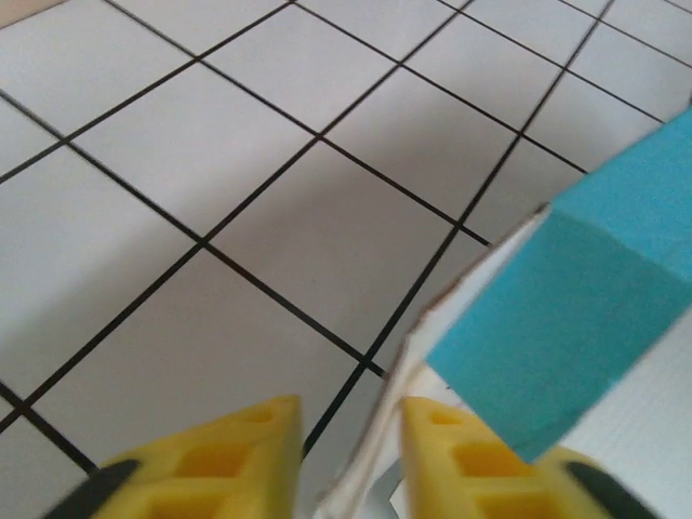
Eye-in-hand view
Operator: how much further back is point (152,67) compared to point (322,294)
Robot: about 2.2 in
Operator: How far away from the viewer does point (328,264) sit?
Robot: about 8.7 in
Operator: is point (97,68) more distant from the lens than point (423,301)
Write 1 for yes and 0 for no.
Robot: 1
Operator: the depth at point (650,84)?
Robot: about 13.8 in
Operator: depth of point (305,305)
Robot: about 8.2 in
